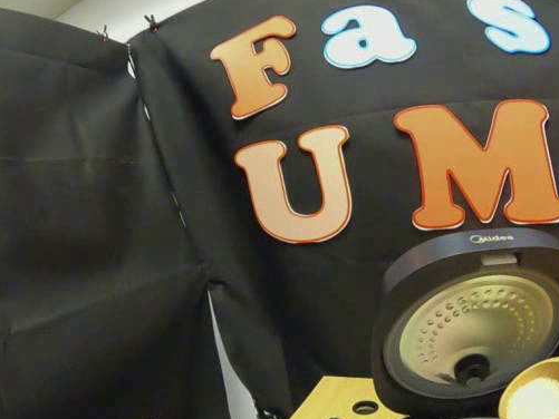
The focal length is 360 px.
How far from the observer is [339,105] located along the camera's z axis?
33.27 inches

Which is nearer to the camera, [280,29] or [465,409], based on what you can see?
[465,409]

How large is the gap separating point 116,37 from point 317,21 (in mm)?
785

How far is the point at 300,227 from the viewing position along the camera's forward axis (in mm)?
915

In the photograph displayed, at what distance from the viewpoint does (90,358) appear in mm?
609

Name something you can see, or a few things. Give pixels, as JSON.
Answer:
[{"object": "wooden spoon", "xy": [545, 401]}]

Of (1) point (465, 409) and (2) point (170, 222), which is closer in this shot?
(1) point (465, 409)

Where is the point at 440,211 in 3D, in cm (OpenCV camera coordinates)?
(35.2, -1.1, 72.9)

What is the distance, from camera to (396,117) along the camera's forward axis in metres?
0.769

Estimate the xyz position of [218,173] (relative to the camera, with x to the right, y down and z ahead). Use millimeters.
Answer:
(-179, -126, 1048)

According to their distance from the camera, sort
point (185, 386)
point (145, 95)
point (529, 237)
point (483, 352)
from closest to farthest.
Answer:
1. point (529, 237)
2. point (483, 352)
3. point (185, 386)
4. point (145, 95)

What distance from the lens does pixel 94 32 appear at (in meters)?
0.987

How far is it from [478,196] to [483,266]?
503 mm

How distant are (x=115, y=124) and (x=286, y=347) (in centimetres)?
93.6

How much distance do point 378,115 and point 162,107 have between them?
26.65 inches

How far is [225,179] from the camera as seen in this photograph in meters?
1.049

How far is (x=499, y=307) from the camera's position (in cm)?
28.6

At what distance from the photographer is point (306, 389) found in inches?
39.75
